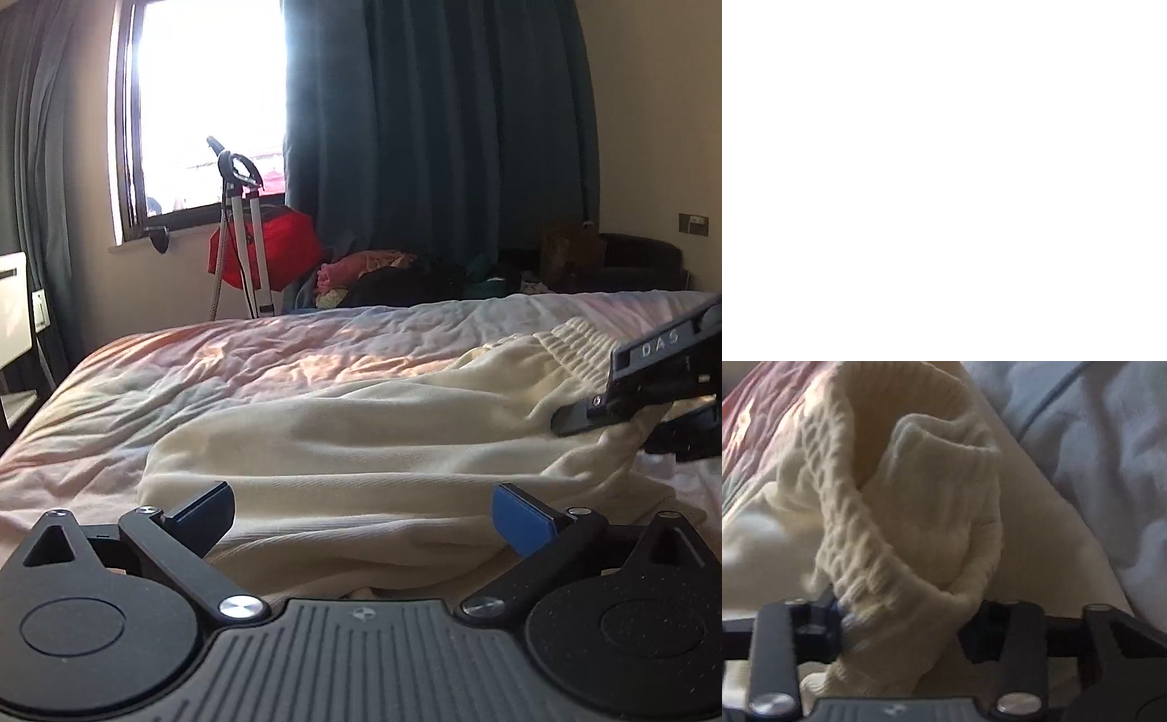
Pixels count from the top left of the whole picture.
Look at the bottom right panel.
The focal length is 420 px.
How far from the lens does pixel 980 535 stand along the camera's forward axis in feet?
0.396

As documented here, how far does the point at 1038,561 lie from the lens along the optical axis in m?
0.155

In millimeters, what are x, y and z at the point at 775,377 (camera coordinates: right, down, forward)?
(-266, -257, 591)

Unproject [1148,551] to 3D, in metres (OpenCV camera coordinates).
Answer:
(0.088, 0.006, 0.167)

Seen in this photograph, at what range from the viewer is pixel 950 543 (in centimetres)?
11.5

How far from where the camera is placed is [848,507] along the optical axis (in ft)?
0.356

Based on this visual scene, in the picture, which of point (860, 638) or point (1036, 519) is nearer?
point (860, 638)

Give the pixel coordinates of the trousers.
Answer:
(732, 551)

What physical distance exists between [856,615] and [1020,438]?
170mm

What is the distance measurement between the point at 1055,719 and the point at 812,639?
0.060 meters

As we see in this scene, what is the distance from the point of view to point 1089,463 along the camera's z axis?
0.661 ft

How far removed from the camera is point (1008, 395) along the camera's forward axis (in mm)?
264

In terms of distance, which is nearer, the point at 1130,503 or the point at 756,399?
the point at 1130,503

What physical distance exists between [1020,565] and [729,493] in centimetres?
48.8

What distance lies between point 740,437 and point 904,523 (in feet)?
1.859

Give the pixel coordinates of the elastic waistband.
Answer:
(885, 495)

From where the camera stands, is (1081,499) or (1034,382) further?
(1034,382)

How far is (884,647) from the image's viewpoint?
107 mm

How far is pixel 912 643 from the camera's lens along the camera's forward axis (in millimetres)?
108
